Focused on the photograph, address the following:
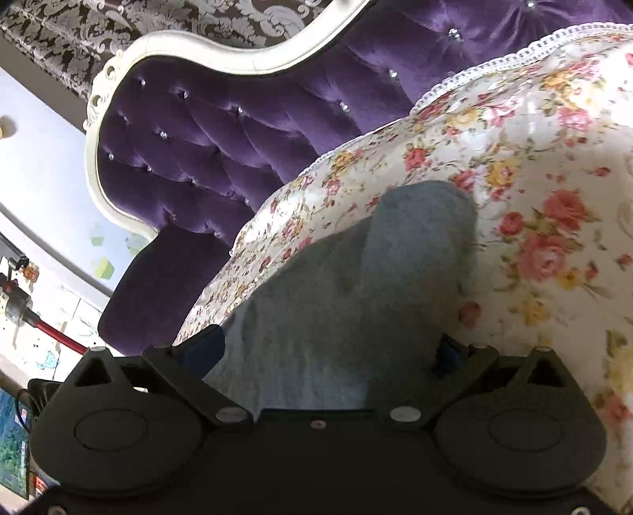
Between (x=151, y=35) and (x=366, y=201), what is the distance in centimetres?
53.3

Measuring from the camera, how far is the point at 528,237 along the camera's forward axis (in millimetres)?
112

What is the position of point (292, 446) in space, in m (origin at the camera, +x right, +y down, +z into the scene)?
(-0.005, 0.036, 0.048)

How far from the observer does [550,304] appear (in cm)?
9.0

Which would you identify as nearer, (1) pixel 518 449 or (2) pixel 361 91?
(1) pixel 518 449

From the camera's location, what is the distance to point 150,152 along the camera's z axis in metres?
0.506

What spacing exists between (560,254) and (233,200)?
1.829 ft

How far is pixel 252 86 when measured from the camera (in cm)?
40.0

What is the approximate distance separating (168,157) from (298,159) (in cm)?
27.7

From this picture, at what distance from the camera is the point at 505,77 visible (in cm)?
17.3

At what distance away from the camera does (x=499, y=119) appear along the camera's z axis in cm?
16.0

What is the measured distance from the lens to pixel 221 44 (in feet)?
1.263

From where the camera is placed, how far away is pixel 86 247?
639mm

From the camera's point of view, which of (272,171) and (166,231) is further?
(166,231)

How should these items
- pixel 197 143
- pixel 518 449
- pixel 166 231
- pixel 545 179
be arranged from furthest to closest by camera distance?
pixel 166 231, pixel 197 143, pixel 545 179, pixel 518 449

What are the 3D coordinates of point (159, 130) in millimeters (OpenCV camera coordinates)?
(-316, -253, 478)

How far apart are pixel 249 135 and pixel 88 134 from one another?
0.468 meters

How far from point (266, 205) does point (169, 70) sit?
33.2cm

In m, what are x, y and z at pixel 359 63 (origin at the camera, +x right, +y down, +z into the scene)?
(0.046, -0.236, 0.296)

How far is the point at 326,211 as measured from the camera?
30.2cm

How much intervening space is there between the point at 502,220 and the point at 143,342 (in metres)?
0.642

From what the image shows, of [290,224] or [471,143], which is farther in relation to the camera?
[290,224]

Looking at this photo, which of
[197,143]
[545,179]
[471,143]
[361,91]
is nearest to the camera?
[545,179]
